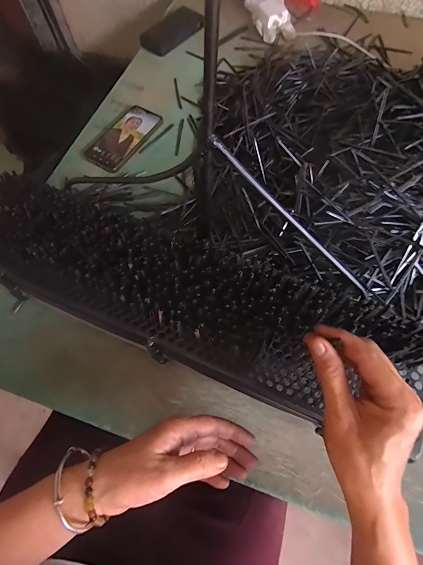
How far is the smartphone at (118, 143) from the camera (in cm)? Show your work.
Opposite edges: (148, 110), (97, 165)
Real size across the view ≈ 14.5 cm
Size in pixels = √((148 − 97)² + (165 − 110)²) = 75 px
Focal length ≈ 300 px
Distance from the camera = focal length × real size ÷ size in pixels = 300 × 14.5 ÷ 75 = 58.0 cm
